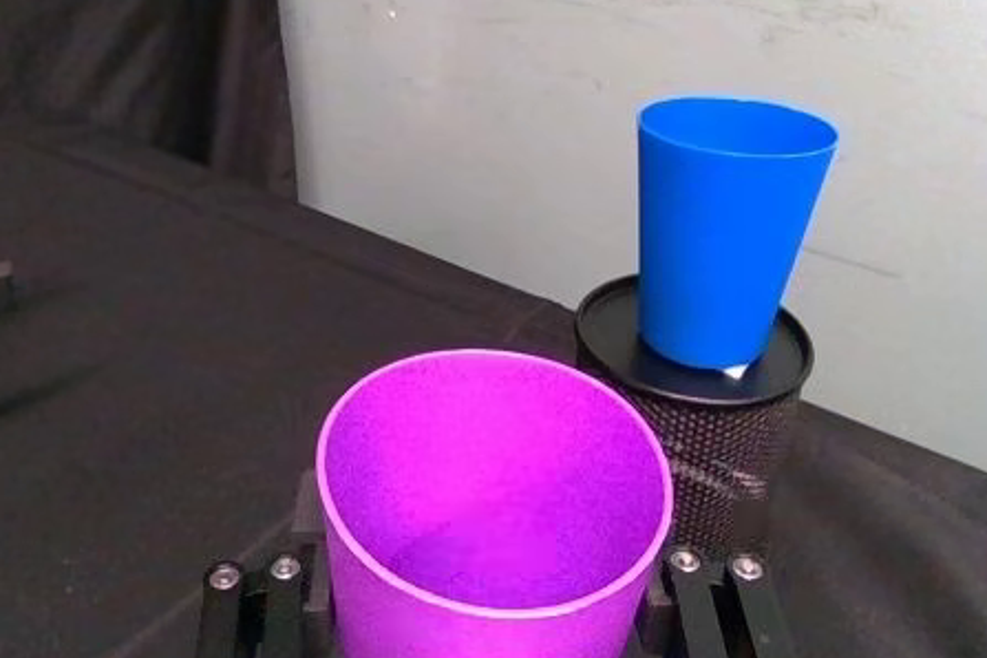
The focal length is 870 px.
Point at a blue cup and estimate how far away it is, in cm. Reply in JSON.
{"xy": [731, 168], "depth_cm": 26.2}
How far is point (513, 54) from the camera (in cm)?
82.0
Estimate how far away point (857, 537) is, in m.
0.355
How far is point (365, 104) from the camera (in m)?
0.980
